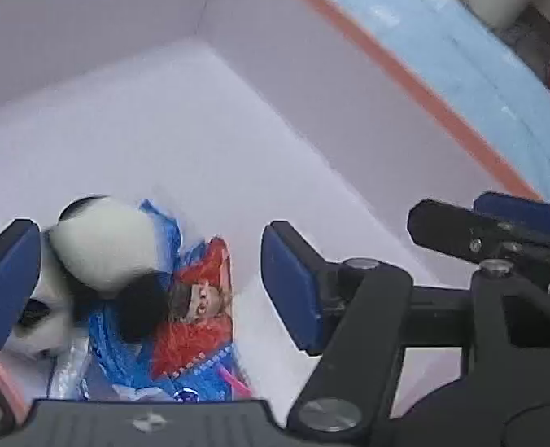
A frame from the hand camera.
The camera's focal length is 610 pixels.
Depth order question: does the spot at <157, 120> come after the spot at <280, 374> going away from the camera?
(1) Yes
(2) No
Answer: (1) Yes
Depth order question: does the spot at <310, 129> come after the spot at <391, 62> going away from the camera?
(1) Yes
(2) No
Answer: (1) Yes
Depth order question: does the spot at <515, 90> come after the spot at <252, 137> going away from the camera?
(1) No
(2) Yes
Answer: (2) Yes
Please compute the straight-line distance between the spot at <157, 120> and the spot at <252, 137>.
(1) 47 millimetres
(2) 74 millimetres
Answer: (2) 74 millimetres
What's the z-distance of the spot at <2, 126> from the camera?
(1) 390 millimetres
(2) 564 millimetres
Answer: (1) 390 millimetres
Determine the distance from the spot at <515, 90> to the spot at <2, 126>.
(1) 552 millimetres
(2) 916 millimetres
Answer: (1) 552 millimetres
